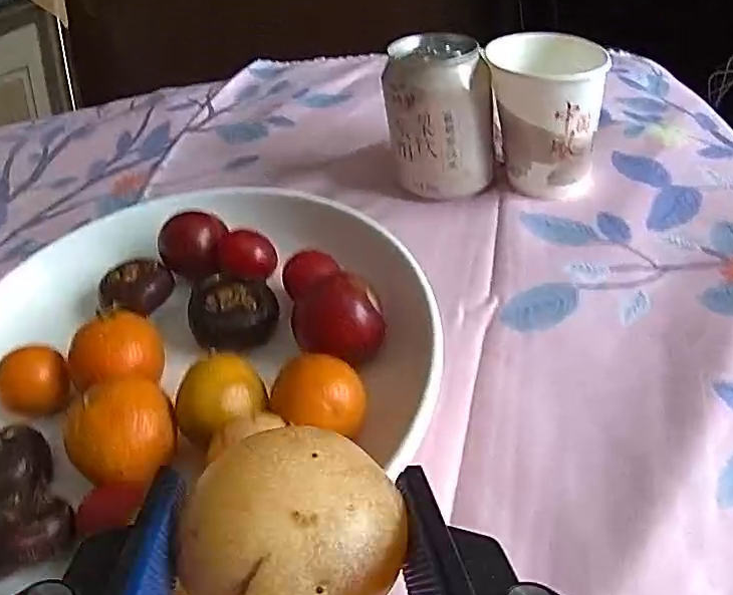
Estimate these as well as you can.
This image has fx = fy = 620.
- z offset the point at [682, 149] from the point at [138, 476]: 15.6 cm.
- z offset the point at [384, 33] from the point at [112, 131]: 54.1 cm.
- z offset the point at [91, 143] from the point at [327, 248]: 19.7 cm.
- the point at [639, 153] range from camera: 37.7 cm.
